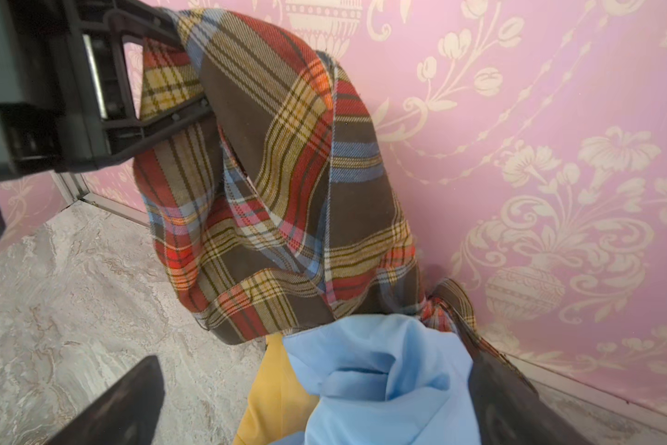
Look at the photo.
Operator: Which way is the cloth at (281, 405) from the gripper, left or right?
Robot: left
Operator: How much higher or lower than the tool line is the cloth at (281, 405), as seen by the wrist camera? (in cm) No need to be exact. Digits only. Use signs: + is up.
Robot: -28
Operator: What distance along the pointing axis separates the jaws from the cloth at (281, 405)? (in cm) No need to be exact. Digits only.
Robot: 16
